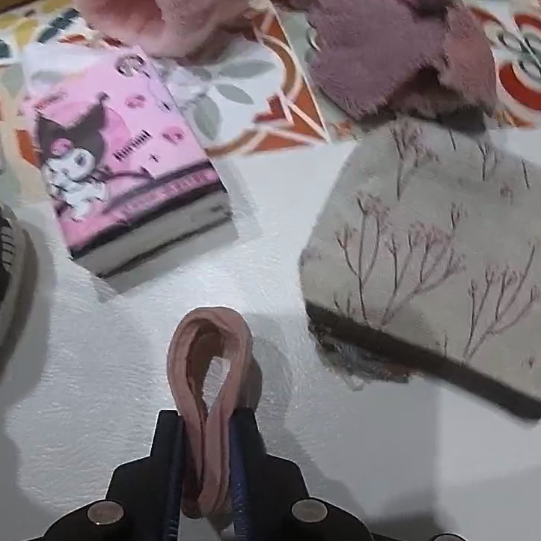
The span of the pink tissue pack from edge to edge is 4.9 cm.
